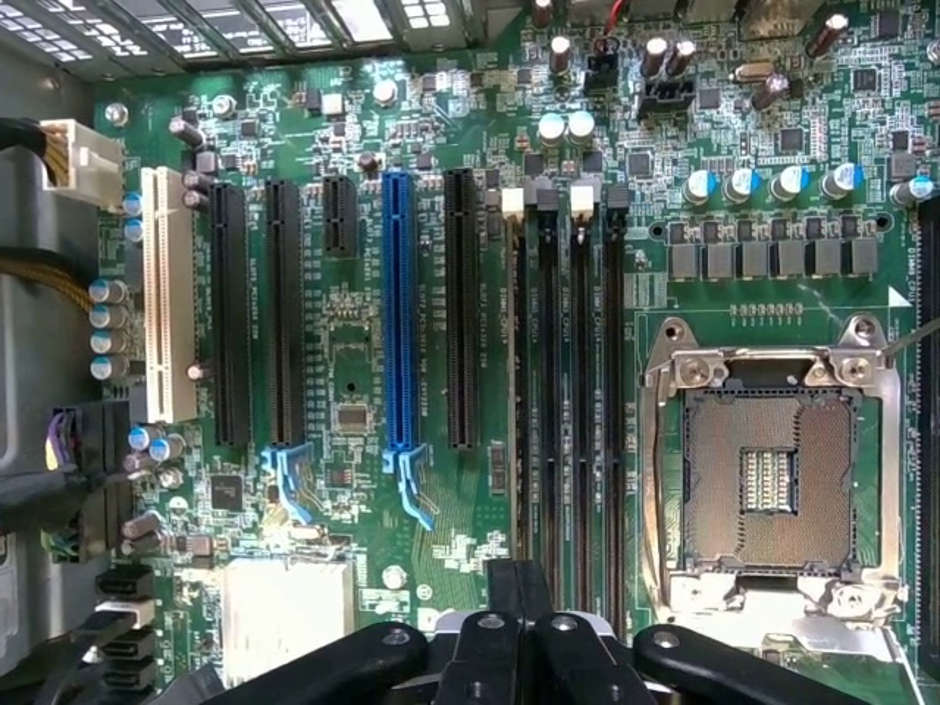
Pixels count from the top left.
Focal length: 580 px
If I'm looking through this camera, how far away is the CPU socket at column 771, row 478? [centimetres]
18.2 centimetres.
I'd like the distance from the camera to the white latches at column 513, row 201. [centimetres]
17.3 centimetres.
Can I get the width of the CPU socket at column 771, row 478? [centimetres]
4.9 centimetres.
